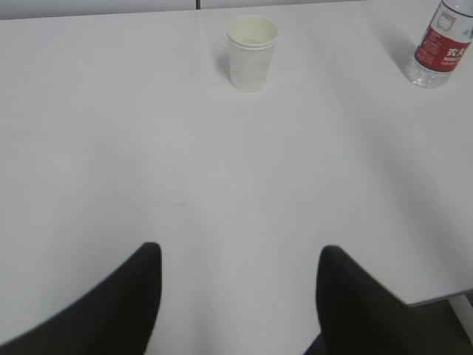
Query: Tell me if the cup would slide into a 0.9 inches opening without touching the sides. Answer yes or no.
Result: no
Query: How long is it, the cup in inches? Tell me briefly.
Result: My estimate is 4.0 inches.
